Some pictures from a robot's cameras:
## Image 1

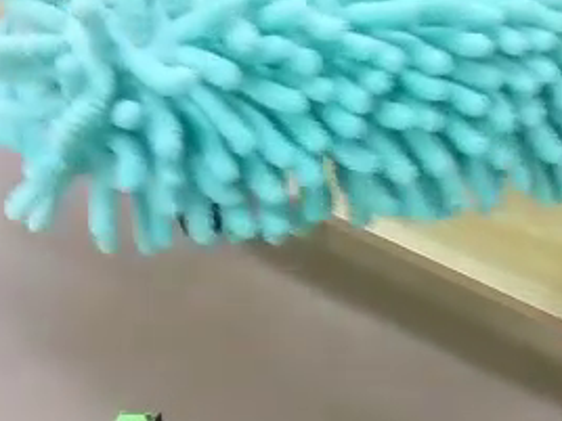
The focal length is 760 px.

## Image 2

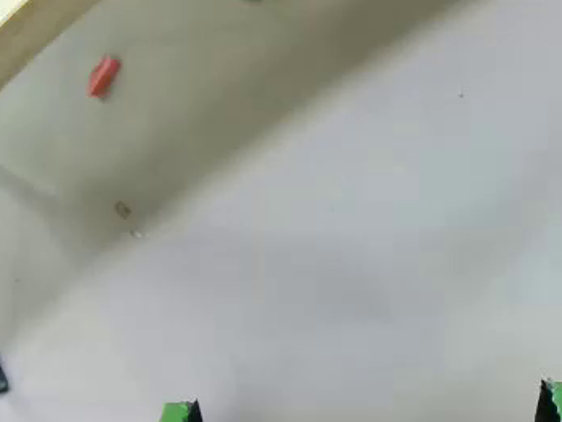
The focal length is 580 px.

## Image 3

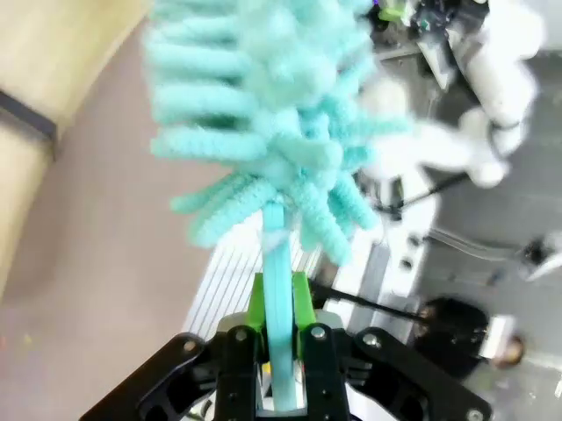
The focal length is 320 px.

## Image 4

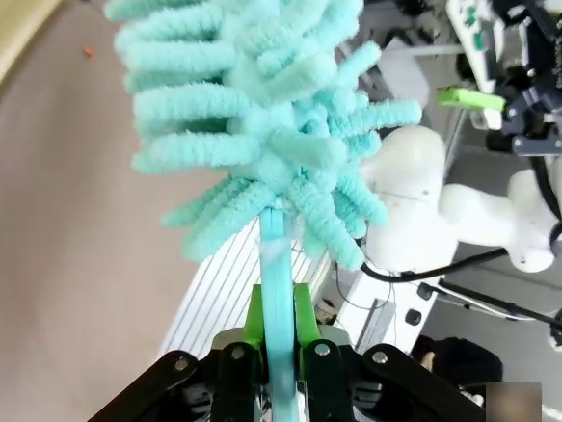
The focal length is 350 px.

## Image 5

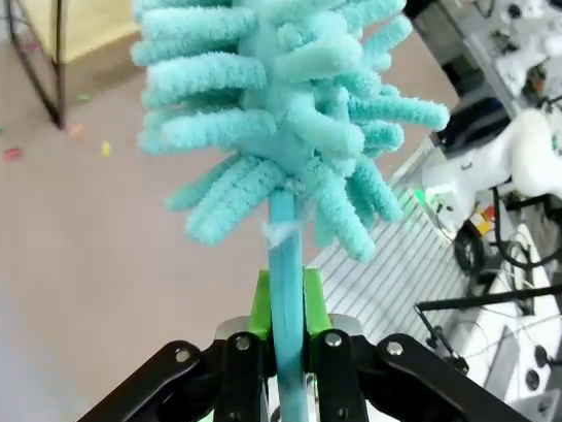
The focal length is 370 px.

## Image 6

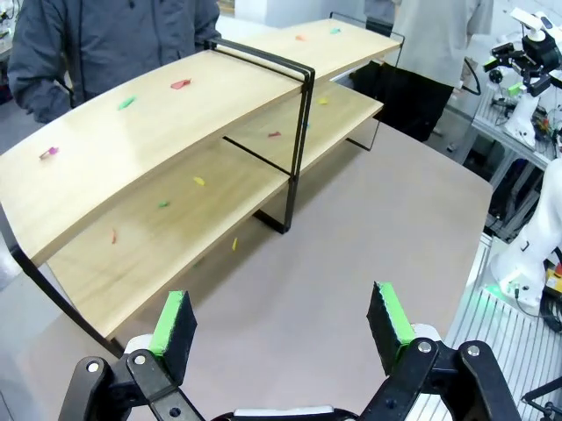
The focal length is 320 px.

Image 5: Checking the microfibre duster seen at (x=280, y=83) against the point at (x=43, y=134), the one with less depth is the microfibre duster seen at (x=280, y=83).
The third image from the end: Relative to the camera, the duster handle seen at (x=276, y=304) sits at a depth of eleven centimetres.
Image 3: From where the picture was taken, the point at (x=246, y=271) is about ninety-six centimetres away.
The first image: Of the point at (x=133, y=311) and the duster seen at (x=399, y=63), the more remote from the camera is the point at (x=133, y=311).
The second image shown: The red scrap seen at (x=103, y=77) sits twenty-eight centimetres from the camera.
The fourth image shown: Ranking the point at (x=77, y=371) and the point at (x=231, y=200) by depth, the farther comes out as the point at (x=77, y=371).
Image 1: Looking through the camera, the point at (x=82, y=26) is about twenty centimetres away.
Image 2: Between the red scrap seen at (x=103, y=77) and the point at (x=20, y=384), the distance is sixteen centimetres.
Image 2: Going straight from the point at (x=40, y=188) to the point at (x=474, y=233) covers twenty-one centimetres.
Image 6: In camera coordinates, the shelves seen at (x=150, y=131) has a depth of thirty-two centimetres.
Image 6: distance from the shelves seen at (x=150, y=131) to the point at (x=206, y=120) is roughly six centimetres
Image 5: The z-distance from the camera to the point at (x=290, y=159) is ten centimetres.
